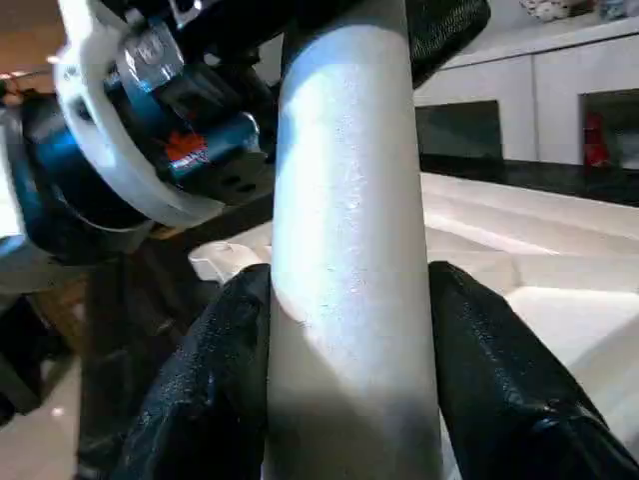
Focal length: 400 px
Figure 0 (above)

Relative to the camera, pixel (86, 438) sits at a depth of 12.7 inches.
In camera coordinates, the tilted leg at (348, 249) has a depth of 3.4 inches.
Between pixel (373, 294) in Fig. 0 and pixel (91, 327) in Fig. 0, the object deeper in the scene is pixel (91, 327) in Fig. 0.
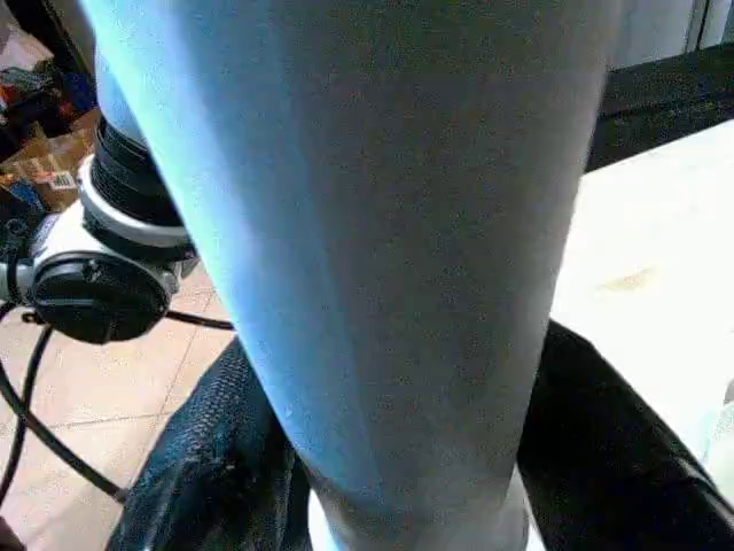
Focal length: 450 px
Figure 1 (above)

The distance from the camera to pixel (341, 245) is 1.5 inches.
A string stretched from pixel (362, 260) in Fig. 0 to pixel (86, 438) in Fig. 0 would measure 13.7 inches.
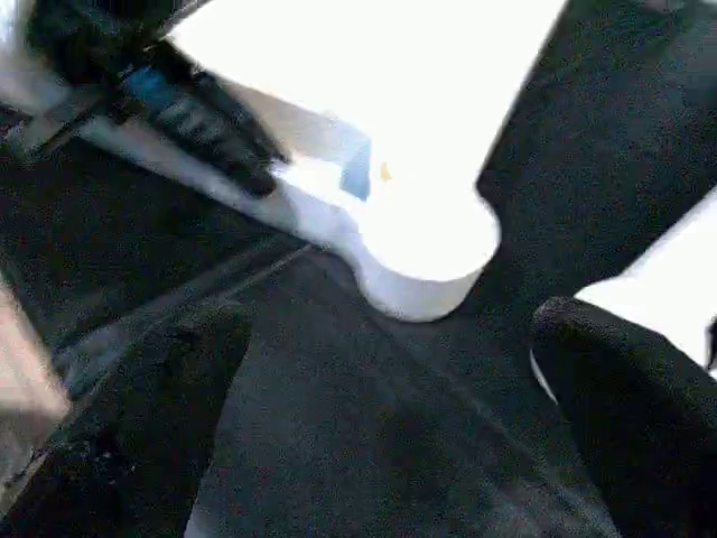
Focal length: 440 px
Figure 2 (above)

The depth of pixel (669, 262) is 8.1 inches.
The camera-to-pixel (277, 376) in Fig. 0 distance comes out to 3.3 inches.
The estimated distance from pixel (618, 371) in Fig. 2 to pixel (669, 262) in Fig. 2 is 6.7 inches.
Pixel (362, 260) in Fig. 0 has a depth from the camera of 3.4 inches.
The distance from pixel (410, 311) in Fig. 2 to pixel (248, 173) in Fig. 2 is 4.3 inches.
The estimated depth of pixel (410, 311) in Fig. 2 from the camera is 9.0 inches.
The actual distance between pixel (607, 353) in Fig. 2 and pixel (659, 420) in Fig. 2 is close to 0.5 inches.
